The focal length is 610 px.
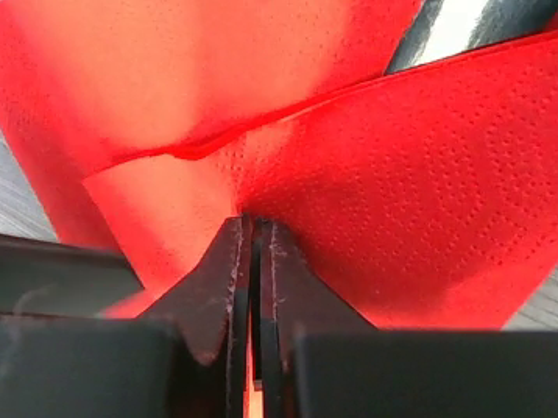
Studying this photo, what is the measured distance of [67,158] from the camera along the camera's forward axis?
0.178 m

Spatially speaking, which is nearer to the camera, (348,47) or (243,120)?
(348,47)

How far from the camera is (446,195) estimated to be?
0.114 meters

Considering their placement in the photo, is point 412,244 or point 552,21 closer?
point 552,21

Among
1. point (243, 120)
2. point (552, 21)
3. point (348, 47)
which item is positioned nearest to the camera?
point (552, 21)

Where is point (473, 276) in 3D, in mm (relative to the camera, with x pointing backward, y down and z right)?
(-118, 13, 37)

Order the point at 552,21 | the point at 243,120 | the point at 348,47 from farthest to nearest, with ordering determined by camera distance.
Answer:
the point at 243,120, the point at 348,47, the point at 552,21

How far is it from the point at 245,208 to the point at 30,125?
0.079 m

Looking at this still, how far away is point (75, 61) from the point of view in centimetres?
15.5

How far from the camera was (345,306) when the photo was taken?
0.091 meters

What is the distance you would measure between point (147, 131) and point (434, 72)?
0.078 metres

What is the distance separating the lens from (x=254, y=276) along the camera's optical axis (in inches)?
4.24

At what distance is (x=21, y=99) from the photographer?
0.575 feet

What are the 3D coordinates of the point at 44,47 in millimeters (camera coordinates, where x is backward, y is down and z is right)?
(-158, -43, -63)

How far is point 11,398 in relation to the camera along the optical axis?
1.27 inches

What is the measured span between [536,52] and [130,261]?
12.7 centimetres

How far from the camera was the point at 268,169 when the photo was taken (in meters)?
0.134

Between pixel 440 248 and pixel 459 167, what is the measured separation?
1.7 centimetres

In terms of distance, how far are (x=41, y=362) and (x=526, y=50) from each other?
0.290 ft

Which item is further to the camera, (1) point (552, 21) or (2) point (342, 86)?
(2) point (342, 86)

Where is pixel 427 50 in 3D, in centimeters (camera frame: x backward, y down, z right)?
(-10.7, -2.8, 2.6)

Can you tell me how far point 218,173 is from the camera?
0.469ft

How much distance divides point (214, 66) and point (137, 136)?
3.5cm
